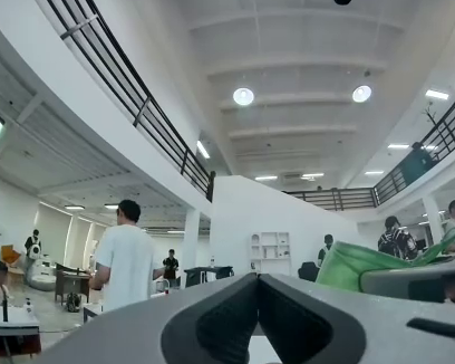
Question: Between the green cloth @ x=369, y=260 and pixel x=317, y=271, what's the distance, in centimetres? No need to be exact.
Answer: Around 400 centimetres.

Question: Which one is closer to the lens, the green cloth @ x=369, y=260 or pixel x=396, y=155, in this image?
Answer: Looks like the green cloth @ x=369, y=260.

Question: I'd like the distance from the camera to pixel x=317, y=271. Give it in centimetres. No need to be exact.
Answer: The depth is 311 centimetres.

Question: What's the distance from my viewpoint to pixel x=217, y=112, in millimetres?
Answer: About 5469 millimetres from the camera.

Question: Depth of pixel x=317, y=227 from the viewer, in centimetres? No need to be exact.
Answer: Maybe 376 centimetres.

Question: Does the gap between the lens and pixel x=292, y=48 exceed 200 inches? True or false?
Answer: false

